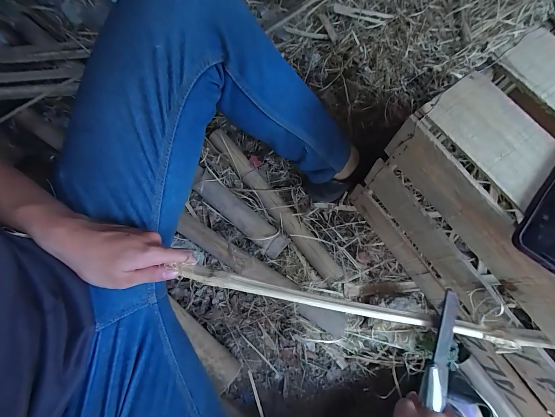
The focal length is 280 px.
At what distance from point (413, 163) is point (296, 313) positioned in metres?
0.359

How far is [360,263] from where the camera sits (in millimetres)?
615

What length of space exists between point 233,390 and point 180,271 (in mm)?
342

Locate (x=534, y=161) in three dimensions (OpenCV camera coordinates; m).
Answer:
(0.291, -0.053, 0.314)

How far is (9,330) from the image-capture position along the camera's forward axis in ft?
0.839

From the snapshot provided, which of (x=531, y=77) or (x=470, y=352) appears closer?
(x=531, y=77)

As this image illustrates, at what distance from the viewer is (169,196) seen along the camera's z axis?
392 mm

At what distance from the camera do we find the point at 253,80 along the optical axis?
0.403 meters

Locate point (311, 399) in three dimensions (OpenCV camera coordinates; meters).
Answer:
(0.069, 0.382, 0.553)

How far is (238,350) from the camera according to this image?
0.571m

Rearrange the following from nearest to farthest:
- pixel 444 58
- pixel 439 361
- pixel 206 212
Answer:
pixel 439 361, pixel 206 212, pixel 444 58

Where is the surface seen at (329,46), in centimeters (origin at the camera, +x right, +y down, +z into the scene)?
(14.8, -45.8, 78.4)

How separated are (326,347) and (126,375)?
0.367 meters

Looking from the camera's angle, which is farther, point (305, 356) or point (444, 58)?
point (444, 58)

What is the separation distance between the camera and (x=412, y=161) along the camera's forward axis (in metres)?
0.390

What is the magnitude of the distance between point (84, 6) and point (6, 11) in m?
0.185

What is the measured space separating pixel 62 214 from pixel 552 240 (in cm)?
52.7

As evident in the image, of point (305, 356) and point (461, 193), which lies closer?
point (461, 193)

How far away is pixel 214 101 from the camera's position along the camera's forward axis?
1.235 feet

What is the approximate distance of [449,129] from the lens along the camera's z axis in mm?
330

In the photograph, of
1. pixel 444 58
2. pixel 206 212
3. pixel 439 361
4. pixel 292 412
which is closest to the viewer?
pixel 439 361

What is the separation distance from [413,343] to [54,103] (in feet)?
3.169

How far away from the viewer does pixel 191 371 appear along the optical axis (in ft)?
1.308
